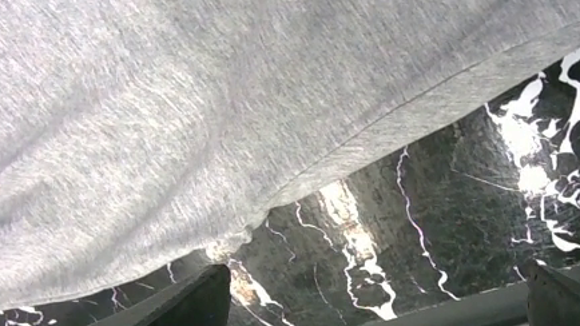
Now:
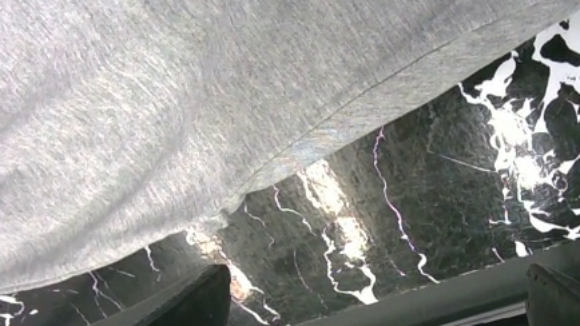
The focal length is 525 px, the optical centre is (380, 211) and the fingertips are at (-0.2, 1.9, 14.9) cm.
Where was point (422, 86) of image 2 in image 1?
[451, 105]
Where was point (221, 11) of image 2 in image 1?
[250, 29]
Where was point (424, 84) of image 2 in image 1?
[452, 104]
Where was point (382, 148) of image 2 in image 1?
[406, 166]
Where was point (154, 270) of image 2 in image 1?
[175, 284]
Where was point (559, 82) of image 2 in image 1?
out of view
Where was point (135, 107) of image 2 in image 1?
[161, 122]
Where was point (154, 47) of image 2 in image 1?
[182, 63]
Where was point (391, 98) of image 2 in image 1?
[418, 117]
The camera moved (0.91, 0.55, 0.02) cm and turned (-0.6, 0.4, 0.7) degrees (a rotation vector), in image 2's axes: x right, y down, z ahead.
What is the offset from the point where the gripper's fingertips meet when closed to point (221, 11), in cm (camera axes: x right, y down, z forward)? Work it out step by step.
In image 1: (250, 29)
Lens distortion: small
With the camera's turn undone = (250, 29) rotated by (0.6, -0.4, -0.7) degrees = (243, 24)
Shift in x = 243 - 221 = 22 px
Pixels from centre = 243 - 380 = -137 px
Depth = (focal length * move right - pixels from centre * move ahead) / shift = (525 * 0.91 - (-137) * 0.02) / 22 = (477.75 - (-2.74)) / 22 = 480.49 / 22 = 21.8 cm
Right of the camera = (x - centre x) * depth / focal length = (221 - 380) * 21.8 / 525 = -6.6 cm
Down from the camera = (y - centre y) * depth / focal length = (11 - 211) * 21.8 / 525 = -8.3 cm
From the fingertips = (right, down, depth) - fingertips = (-6.6, -8.3, 21.8) - (-0.2, 1.9, 14.9) = (-6.4, -10.2, 6.9) cm
Between the fingers? no
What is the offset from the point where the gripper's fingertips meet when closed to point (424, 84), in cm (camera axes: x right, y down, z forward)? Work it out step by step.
In image 1: (452, 104)
Lens distortion: small
With the camera's turn undone = (452, 104) rotated by (0.6, -0.4, -0.7) degrees = (447, 98)
Shift in x = 447 - 424 = 23 px
Pixels from centre = 447 - 380 = 67 px
Depth = (focal length * move right - pixels from centre * move ahead) / shift = (525 * 0.91 - 67 * 0.02) / 23 = (477.75 - 1.34) / 23 = 476.41 / 23 = 20.7 cm
Right of the camera = (x - centre x) * depth / focal length = (424 - 380) * 20.7 / 525 = 1.7 cm
Down from the camera = (y - centre y) * depth / focal length = (84 - 211) * 20.7 / 525 = -5.0 cm
From the fingertips = (right, down, depth) - fingertips = (1.7, -5.0, 20.7) - (-0.2, 1.9, 14.9) = (1.9, -6.9, 5.8) cm
Between the fingers? no
